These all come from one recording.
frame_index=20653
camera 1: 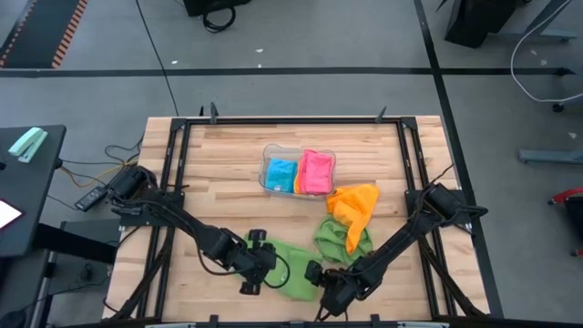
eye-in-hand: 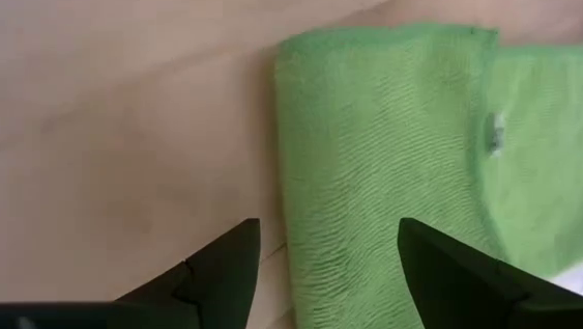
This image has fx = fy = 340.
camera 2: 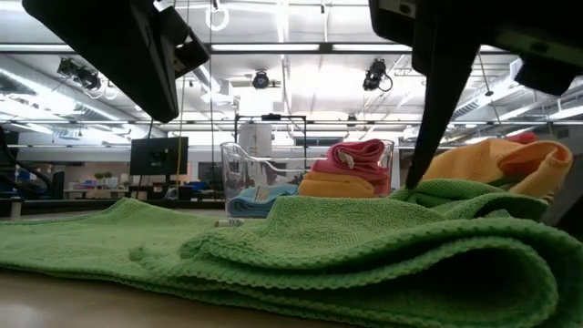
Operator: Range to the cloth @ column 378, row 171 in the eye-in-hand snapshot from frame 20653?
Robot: 0.134 meters
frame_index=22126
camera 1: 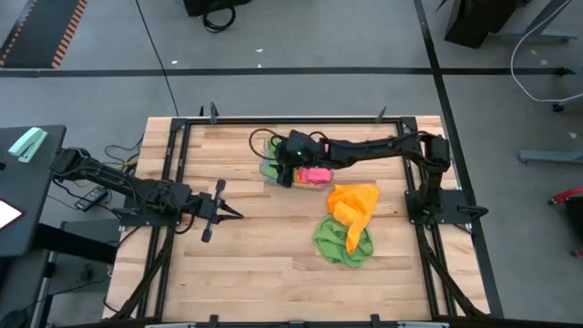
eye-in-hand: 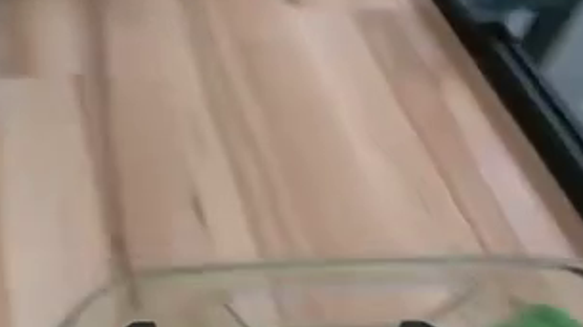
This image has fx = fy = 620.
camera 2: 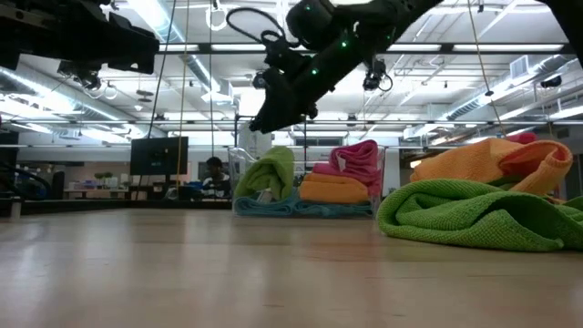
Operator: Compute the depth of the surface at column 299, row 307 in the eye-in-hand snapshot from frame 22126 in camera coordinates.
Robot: 0.274 meters
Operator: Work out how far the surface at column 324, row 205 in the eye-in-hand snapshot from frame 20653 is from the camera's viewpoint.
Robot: 0.119 meters
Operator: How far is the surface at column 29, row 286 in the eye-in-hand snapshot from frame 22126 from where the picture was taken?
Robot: 0.249 meters
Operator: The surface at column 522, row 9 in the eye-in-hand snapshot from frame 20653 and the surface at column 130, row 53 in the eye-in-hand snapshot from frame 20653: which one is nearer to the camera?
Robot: The surface at column 130, row 53 in the eye-in-hand snapshot from frame 20653
